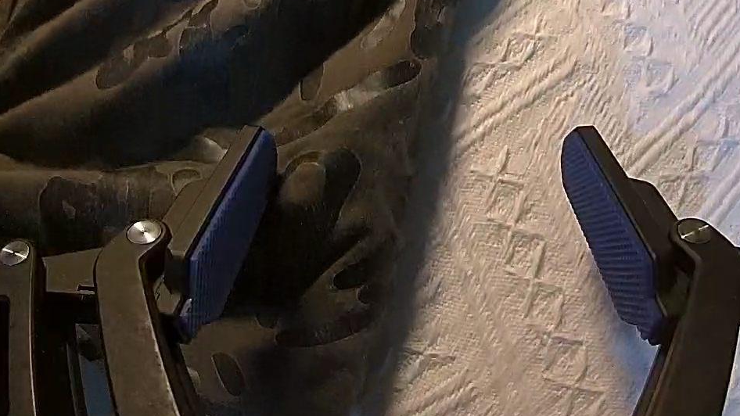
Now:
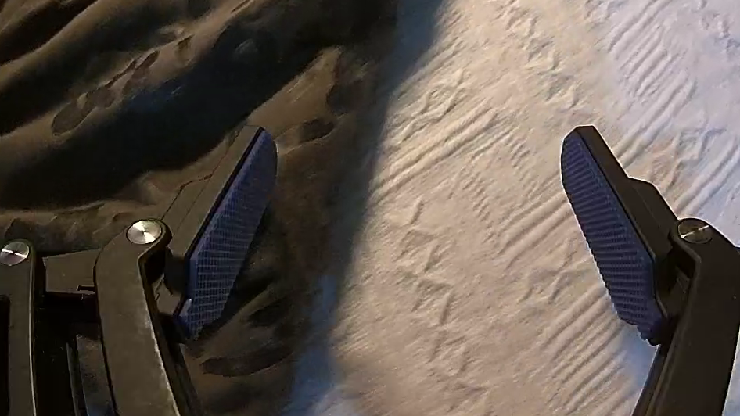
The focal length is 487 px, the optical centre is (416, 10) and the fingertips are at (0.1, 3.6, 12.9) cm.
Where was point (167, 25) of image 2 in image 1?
out of view
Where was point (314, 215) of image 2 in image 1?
[401, 165]
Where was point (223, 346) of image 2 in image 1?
[305, 313]
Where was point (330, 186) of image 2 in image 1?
[414, 136]
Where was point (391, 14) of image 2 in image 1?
out of view
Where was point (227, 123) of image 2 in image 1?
[299, 71]
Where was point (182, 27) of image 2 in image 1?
out of view
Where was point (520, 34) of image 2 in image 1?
out of view
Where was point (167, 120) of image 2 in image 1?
[232, 70]
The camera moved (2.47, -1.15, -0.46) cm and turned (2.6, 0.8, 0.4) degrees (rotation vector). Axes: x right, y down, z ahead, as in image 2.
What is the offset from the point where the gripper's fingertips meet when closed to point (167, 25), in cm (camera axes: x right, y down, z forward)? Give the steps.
Same point in image 1: out of view, so can't triangulate
Depth by eye ≈ 16.8 cm
Right of the camera ≈ -9.5 cm
Down from the camera ≈ 0.6 cm
Offset = (right, down, depth) - fingertips = (-9.5, 0.6, 16.8) - (0.1, 3.6, 12.9) = (-9.6, -3.0, 3.9) cm
Is that point where the fingertips would close? no
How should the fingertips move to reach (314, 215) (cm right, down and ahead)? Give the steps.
Same point in image 1: (401, 165)
Lens distortion: too large to triangulate
Depth by eye ≈ 13.5 cm
Right of the camera ≈ -3.1 cm
Down from the camera ≈ 6.2 cm
Offset = (right, down, depth) - fingertips = (-3.1, 6.2, 13.5) - (0.1, 3.6, 12.9) = (-3.2, 2.6, 0.6) cm
Is that point where the fingertips would close? no
